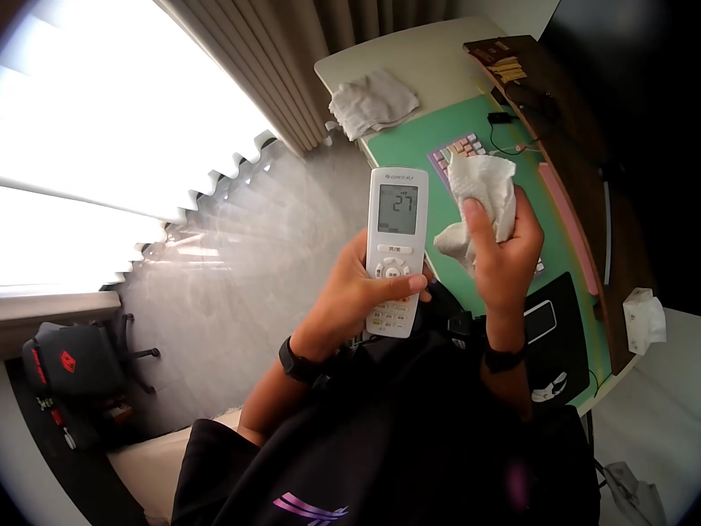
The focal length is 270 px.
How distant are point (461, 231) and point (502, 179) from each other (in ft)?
0.223

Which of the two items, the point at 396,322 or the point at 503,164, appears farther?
the point at 396,322

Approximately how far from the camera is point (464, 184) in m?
0.206

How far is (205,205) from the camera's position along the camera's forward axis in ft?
5.333

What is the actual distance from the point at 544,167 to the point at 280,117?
1.002m

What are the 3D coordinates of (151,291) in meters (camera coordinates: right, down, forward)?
(-1.506, 0.201, 1.625)

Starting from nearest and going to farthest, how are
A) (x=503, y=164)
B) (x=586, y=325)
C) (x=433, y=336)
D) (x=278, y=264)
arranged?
(x=503, y=164), (x=433, y=336), (x=586, y=325), (x=278, y=264)

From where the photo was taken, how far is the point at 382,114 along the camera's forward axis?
2.048 ft

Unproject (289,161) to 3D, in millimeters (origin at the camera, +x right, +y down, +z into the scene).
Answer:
(-384, -644, 1601)

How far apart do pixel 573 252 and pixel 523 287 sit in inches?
23.05

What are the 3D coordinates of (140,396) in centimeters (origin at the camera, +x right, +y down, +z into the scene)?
(-168.4, 104.7, 146.5)

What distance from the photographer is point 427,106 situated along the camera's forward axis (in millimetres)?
639

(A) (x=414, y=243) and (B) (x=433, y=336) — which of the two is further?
(B) (x=433, y=336)

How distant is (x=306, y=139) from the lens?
4.173ft

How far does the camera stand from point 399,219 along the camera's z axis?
24.2cm

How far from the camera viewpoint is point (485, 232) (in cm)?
20.7

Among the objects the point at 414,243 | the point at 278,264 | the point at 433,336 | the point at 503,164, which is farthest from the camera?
the point at 278,264

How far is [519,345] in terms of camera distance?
0.780 ft

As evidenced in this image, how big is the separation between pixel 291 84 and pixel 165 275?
1.557 meters

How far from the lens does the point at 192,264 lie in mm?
1596

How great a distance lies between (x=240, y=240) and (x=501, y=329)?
1.567m

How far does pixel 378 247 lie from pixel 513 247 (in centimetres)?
12.2

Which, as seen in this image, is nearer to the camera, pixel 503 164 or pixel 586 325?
pixel 503 164
